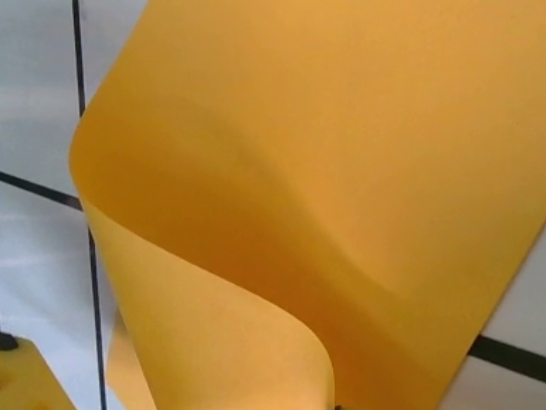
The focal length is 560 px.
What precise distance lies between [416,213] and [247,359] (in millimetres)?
49

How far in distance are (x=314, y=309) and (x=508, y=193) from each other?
44 mm

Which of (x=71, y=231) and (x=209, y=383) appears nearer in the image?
(x=209, y=383)

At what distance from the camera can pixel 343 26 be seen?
0.094 meters

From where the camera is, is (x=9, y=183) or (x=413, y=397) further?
(x=9, y=183)

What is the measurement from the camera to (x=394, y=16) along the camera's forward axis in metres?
0.086

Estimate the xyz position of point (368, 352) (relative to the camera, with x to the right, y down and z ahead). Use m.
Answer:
(0.017, 0.026, 0.098)

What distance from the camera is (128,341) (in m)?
0.165

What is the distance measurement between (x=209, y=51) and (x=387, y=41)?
1.76 inches

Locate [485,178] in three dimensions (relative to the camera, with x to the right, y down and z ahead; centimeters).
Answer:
(3.0, -0.4, 7.8)

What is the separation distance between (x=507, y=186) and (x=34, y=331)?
0.670 ft

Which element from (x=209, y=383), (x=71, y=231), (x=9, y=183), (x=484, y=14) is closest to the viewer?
(x=484, y=14)

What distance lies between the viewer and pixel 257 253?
0.377 ft

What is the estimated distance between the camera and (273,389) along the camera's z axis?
0.110 metres

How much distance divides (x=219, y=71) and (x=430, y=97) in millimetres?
50

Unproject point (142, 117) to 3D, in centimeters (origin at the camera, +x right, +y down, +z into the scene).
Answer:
(-3.0, -2.1, 13.6)

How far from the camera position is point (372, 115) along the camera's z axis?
0.300ft

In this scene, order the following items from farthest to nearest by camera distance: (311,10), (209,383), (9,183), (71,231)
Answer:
(9,183), (71,231), (209,383), (311,10)

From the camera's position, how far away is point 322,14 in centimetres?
9.7

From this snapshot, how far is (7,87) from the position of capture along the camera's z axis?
0.210 metres

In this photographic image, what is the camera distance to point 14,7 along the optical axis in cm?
19.4

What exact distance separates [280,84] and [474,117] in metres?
0.040

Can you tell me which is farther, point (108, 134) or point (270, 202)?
point (108, 134)
